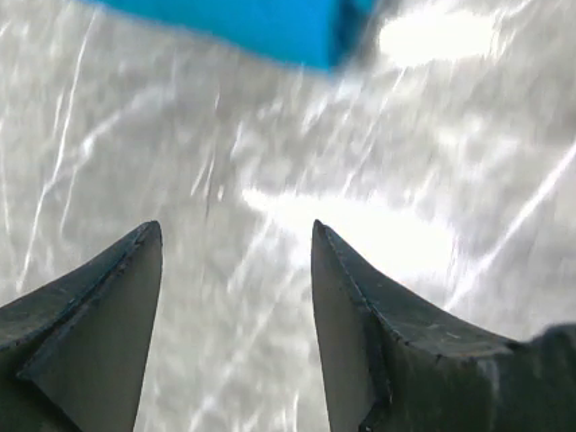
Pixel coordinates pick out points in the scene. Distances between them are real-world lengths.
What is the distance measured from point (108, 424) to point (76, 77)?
0.323 meters

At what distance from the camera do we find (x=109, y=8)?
312 millimetres

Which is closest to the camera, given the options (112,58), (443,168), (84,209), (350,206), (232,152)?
(443,168)

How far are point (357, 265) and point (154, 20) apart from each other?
24.4 centimetres

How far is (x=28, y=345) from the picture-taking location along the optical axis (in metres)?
0.067

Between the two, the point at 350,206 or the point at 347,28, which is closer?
the point at 347,28

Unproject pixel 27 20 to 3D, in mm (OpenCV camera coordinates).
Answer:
(-200, -149, 381)

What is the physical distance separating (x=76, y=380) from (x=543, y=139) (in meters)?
0.210

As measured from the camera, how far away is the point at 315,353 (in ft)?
1.004

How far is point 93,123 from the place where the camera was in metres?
0.363

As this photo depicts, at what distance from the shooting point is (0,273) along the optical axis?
18.07 inches

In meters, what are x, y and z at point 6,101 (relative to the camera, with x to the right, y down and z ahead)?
(-0.231, -0.093, 0.411)

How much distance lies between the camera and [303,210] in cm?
29.2

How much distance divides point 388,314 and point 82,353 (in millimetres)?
48

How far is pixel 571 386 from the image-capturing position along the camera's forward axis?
1.38 inches

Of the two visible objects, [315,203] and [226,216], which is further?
[226,216]

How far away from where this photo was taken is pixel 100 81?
1.155ft

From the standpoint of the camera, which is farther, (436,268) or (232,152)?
(232,152)

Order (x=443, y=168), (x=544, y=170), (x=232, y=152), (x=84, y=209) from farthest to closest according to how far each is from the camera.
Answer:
(x=84, y=209)
(x=232, y=152)
(x=443, y=168)
(x=544, y=170)

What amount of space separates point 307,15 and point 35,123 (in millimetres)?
256

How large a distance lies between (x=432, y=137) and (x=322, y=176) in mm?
61

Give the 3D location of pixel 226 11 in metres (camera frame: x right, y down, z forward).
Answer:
(-0.032, -0.107, 0.267)

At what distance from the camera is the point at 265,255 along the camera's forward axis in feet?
1.016
